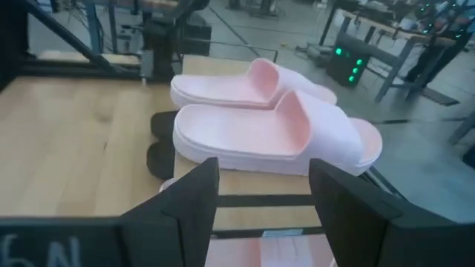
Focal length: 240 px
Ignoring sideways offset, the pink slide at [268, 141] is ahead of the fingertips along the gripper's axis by six inches.
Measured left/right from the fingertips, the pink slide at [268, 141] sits one inch to the right.
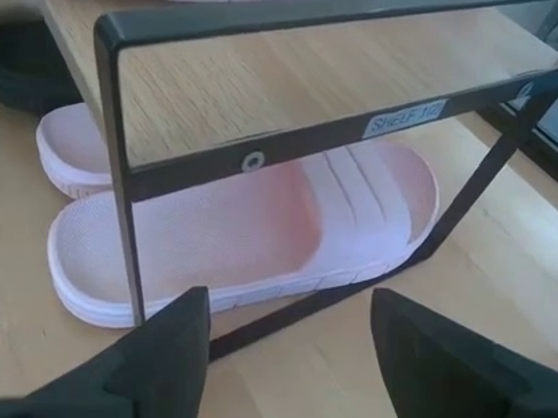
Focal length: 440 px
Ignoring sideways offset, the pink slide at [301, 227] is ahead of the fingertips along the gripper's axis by six inches.
